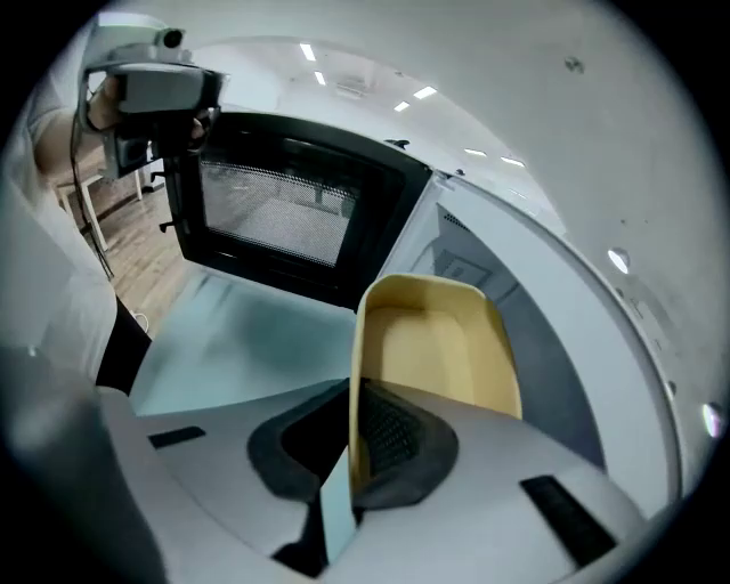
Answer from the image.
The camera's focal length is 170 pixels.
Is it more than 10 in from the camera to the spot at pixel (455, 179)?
No.
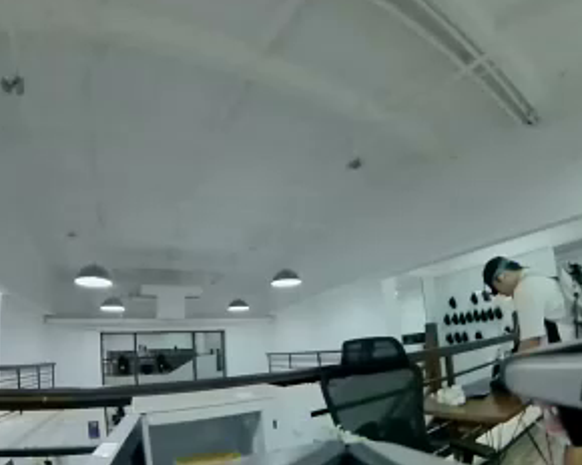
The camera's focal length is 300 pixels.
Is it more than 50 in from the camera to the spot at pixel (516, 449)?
Yes.
